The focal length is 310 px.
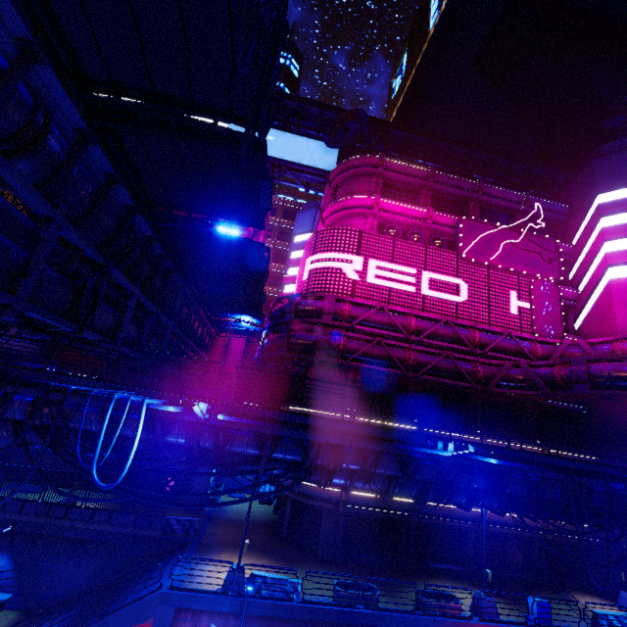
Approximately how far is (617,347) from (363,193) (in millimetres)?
22321

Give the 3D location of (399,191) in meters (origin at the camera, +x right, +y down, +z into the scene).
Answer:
(8.27, -11.77, 30.25)

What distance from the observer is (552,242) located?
28.8 meters

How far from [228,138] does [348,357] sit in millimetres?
15944

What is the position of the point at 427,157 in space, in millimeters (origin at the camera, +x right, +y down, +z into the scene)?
(13994, -19159, 38438)

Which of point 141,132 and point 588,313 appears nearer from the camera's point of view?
point 141,132

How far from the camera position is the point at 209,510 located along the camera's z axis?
25.5 m

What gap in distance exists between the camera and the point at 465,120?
57188mm

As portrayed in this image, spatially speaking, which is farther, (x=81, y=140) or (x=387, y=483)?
(x=387, y=483)

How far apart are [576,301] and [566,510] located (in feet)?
75.2

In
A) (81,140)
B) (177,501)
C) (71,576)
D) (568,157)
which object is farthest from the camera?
(568,157)

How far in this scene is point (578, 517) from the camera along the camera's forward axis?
500 inches

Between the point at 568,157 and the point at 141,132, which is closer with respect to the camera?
the point at 141,132

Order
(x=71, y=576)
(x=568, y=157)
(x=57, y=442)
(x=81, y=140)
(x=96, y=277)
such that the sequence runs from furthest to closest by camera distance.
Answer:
(x=568, y=157), (x=71, y=576), (x=57, y=442), (x=96, y=277), (x=81, y=140)

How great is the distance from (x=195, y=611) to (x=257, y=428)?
35.6 feet

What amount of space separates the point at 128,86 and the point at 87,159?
115 inches

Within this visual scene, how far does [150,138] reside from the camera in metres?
8.29

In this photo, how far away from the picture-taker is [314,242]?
87.6ft

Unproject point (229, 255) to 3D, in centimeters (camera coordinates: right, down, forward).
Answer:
(-379, -264, 1420)

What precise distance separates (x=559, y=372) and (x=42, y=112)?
25.7m

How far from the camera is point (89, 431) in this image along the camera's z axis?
36.0 ft

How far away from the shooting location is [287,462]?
38.4 feet

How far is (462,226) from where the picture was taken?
27641 mm
